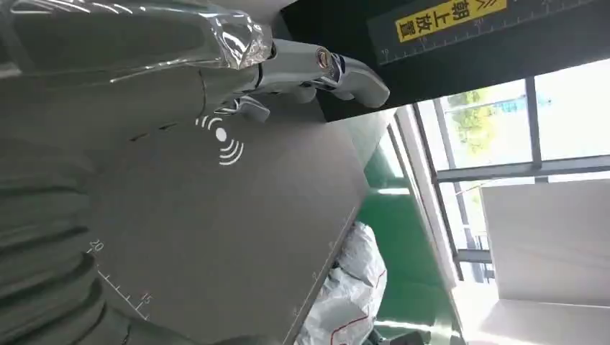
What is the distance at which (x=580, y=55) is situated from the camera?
0.27 meters

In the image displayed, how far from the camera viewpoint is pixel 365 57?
1.128ft

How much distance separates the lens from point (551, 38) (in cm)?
26.8

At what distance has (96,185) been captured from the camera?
186mm

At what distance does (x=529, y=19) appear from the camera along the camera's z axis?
0.876 ft

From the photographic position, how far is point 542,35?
269mm

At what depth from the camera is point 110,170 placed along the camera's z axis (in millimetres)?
194

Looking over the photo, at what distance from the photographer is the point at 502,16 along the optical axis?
0.896 feet

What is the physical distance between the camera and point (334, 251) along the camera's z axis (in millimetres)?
415
